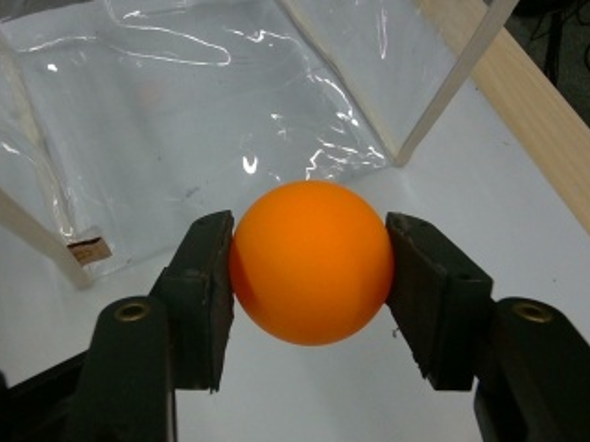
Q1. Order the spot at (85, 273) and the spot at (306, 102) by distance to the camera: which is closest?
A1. The spot at (85, 273).

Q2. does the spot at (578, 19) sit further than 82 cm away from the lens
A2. Yes.

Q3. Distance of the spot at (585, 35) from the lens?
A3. 137.9 cm.

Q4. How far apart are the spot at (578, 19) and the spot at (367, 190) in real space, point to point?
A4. 157.9 cm.

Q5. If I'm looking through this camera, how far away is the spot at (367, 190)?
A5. 30.2 cm.

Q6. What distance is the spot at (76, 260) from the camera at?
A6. 21.2 cm.

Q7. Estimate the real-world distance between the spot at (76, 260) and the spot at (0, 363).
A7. 8.3 cm.

